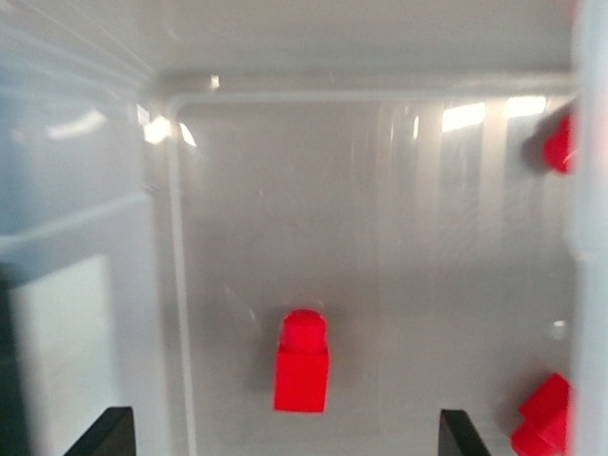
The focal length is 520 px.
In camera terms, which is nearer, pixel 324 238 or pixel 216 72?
pixel 216 72

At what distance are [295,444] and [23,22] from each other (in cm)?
29.3

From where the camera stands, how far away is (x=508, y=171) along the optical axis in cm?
32.1

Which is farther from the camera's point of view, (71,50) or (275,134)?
(275,134)

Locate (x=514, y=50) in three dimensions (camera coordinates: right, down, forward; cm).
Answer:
(11.1, -9.4, 27.1)

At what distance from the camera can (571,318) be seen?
0.337m

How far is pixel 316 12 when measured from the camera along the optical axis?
205 millimetres

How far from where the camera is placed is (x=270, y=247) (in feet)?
1.078

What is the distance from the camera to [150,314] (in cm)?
33.6

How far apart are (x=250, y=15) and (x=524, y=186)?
20.6 cm

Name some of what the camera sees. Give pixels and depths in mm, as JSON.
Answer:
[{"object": "red block", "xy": [303, 363], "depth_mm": 299}, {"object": "box floor", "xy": [422, 254], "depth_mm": 330}]

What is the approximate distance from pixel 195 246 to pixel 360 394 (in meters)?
0.148

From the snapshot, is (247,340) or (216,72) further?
(247,340)

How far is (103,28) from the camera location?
0.695ft

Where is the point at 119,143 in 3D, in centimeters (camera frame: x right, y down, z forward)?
(-10.2, -4.7, 28.9)

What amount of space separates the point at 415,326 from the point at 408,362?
0.084ft

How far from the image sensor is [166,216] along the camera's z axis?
1.068 feet

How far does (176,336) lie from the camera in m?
0.339
